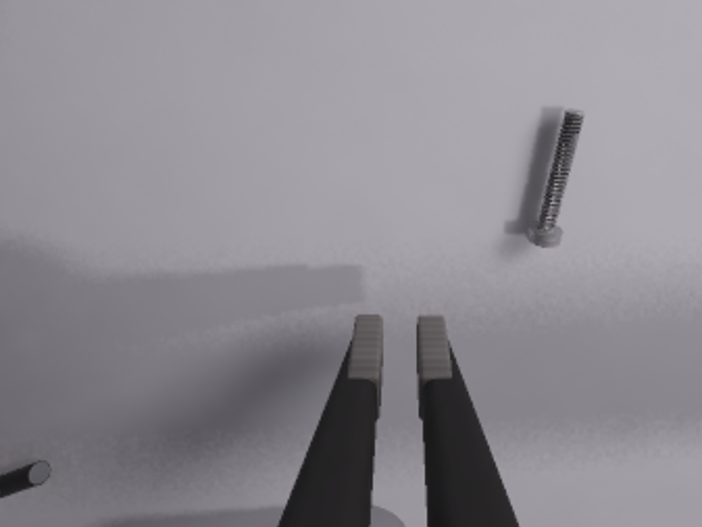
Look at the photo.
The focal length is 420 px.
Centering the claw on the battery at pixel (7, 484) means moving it 18.8 centimeters to the left and 11.4 centimeters down.
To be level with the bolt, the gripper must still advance 2.2 centimeters.
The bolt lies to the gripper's right.
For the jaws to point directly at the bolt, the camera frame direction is up.
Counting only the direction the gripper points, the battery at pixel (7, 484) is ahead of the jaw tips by 2.4 centimeters.
